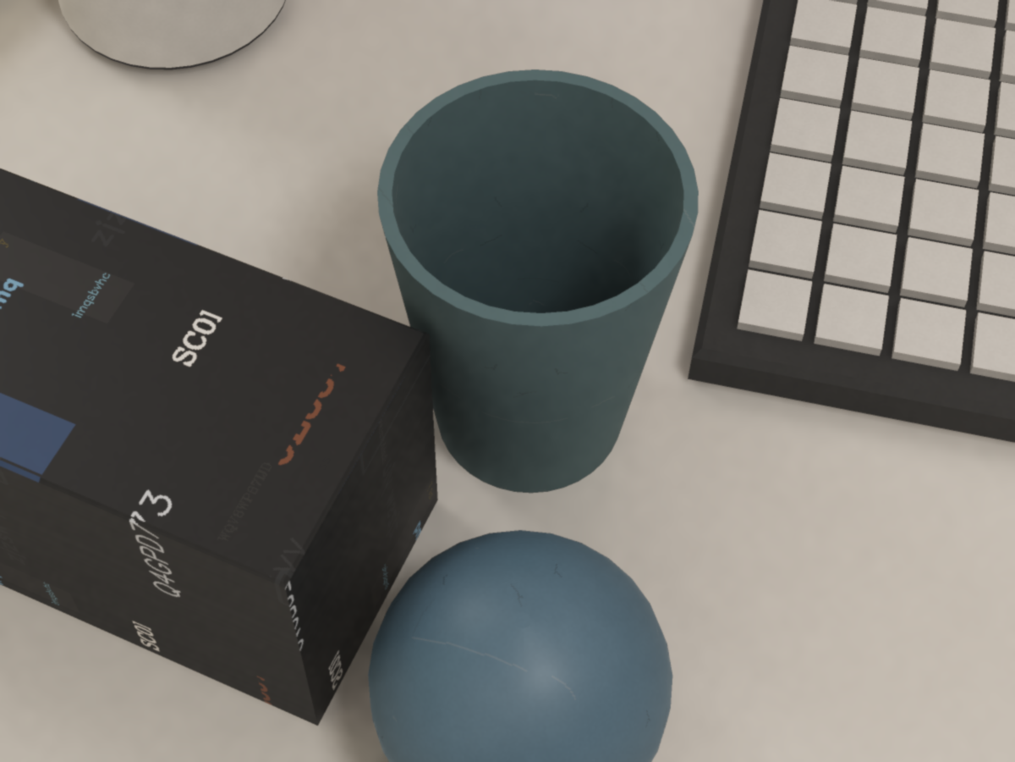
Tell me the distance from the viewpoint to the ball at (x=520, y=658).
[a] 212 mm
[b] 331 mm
b
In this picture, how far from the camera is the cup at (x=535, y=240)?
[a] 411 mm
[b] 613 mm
a
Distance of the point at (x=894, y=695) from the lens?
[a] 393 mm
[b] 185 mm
a
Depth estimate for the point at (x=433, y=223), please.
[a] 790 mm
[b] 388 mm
b
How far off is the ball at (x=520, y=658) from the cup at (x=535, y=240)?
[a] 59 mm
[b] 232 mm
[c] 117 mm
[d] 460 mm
c
